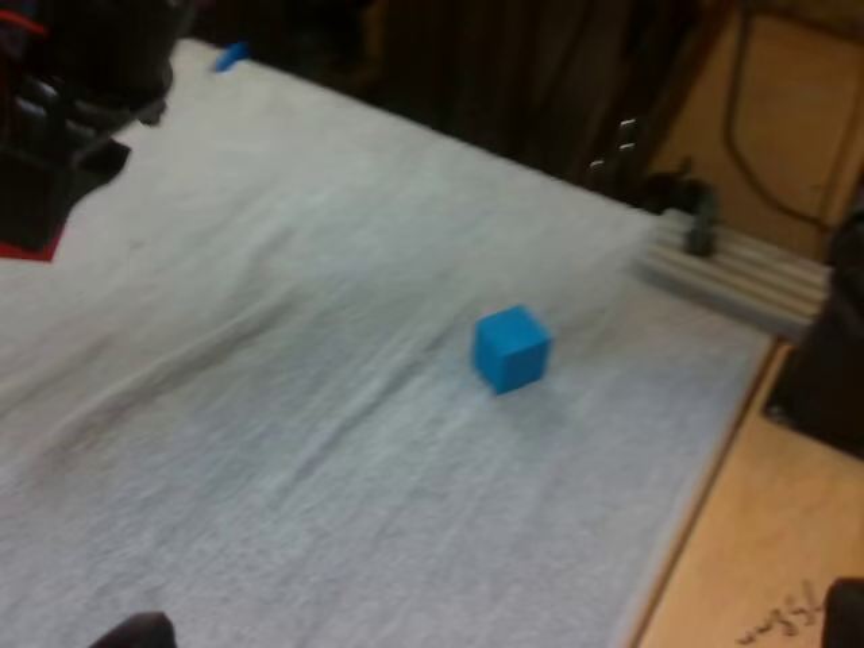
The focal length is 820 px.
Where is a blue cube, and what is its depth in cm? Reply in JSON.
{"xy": [510, 343], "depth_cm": 57.4}
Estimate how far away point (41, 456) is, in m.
0.534
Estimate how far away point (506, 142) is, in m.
1.619
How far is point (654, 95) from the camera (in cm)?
147.7
